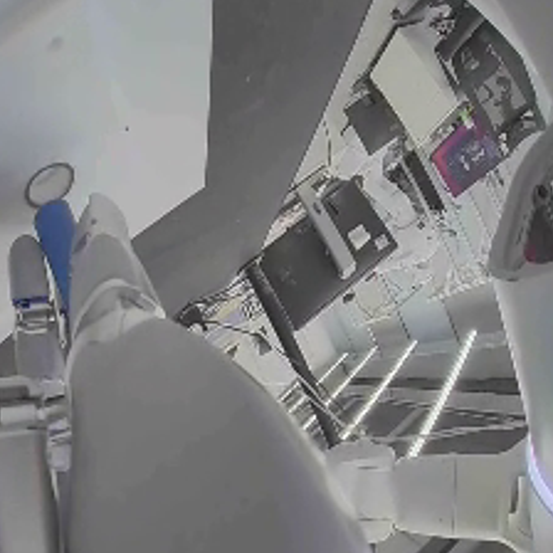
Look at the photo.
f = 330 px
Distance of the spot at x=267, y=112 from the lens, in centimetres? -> Approx. 22.8 centimetres
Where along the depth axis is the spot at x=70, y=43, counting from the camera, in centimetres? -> Approx. 8.0 centimetres
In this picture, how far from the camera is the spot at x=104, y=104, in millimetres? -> Approx. 111 millimetres
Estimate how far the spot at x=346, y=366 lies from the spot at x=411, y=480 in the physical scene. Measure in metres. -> Approx. 4.471 metres
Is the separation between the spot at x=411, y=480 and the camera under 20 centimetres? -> No
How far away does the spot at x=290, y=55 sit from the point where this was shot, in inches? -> Approx. 7.5 inches
